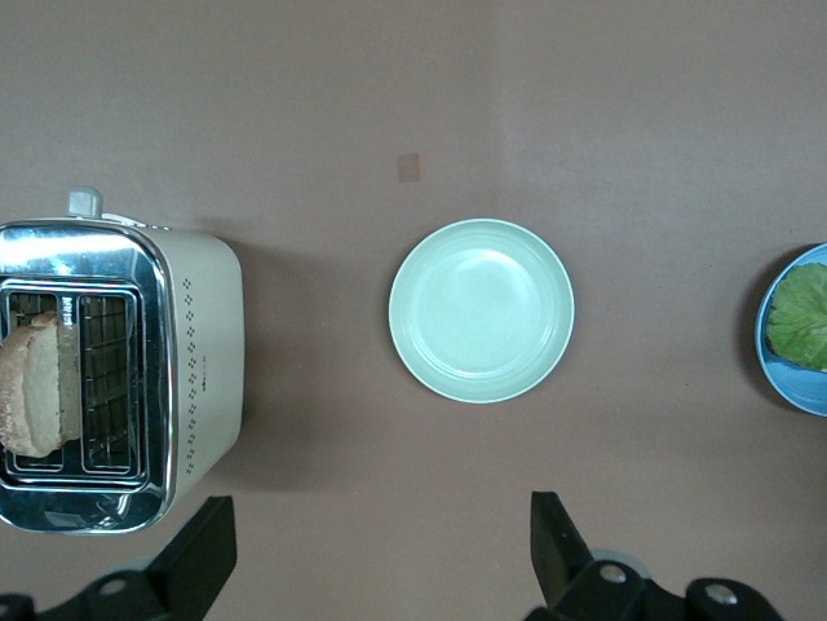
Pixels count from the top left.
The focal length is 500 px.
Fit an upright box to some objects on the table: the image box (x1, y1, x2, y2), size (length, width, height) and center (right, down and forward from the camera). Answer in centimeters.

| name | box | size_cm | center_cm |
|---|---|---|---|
| light green plate | [389, 219, 575, 404] | [19.6, 19.4, 1.9] | [7.4, 0.1, 55.1] |

